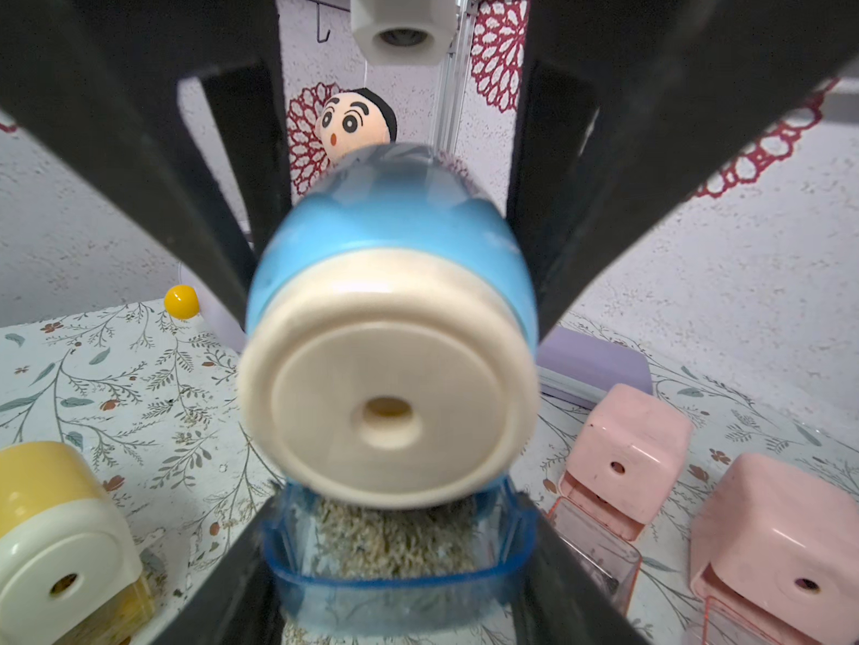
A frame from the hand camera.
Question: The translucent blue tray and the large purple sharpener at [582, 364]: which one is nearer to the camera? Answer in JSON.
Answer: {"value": "translucent blue tray"}

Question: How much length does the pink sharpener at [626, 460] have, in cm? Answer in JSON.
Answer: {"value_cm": 9.2}

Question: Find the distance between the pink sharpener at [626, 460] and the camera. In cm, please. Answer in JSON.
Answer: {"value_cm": 22.1}

